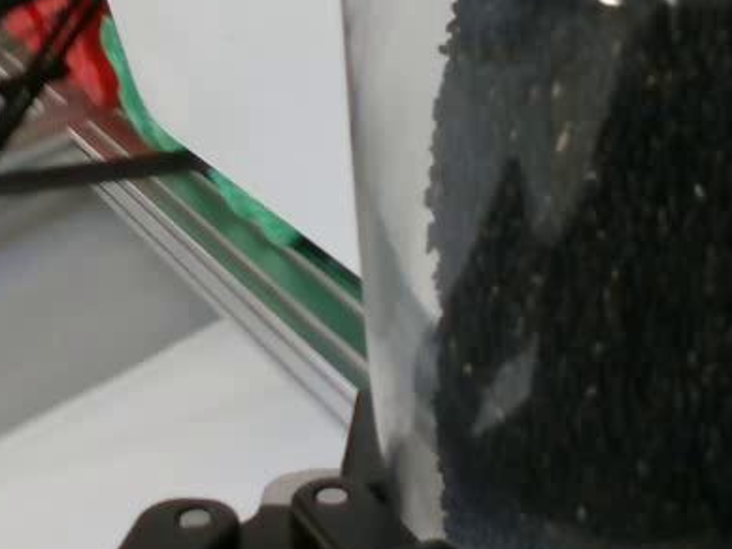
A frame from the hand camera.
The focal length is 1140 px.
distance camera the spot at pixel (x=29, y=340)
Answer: approx. 36.3 inches
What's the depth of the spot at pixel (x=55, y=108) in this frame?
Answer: approx. 42.5 inches
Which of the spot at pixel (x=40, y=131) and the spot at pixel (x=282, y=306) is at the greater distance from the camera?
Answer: the spot at pixel (x=40, y=131)
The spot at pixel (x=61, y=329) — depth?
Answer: approx. 36.5 inches
